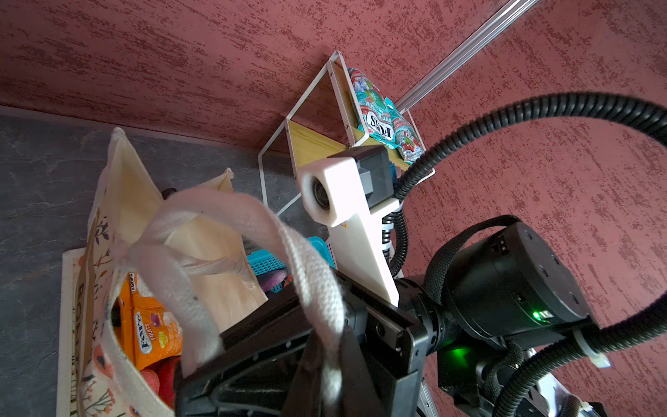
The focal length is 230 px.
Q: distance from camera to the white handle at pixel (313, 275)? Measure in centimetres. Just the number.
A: 8.7
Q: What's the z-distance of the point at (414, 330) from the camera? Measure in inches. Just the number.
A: 4.5
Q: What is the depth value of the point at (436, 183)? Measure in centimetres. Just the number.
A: 74.2
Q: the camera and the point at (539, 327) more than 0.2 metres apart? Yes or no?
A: No.
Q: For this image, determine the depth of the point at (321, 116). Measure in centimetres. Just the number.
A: 69.7
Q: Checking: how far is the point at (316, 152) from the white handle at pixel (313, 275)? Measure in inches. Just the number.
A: 21.8
